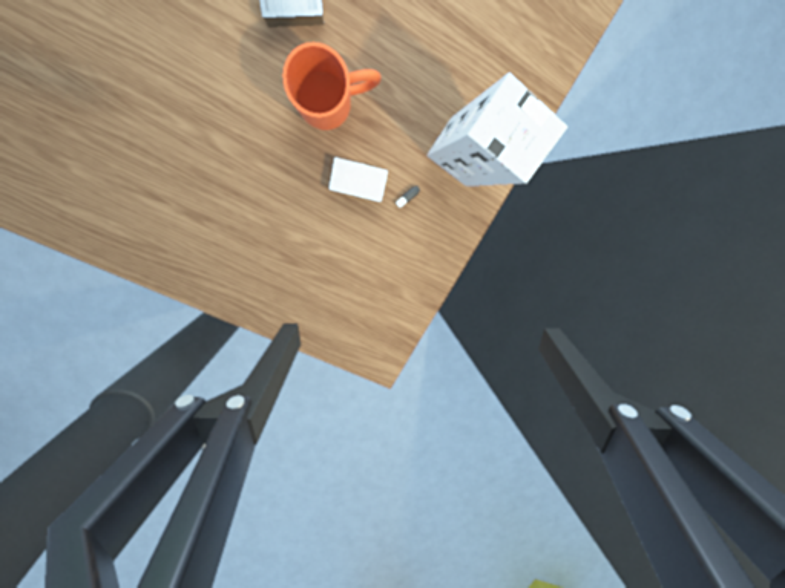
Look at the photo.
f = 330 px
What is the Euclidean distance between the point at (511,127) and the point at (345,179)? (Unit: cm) Approximately 21.2 cm
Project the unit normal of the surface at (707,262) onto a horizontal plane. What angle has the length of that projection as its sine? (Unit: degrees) Approximately 90°
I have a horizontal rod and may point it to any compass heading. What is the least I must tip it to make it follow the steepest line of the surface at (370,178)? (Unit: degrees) Approximately 0°
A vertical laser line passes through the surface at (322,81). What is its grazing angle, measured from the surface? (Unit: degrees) Approximately 89°
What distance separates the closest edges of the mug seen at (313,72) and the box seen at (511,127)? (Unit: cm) Approximately 9.4 cm
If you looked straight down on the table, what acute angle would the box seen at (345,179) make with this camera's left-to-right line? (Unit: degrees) Approximately 13°
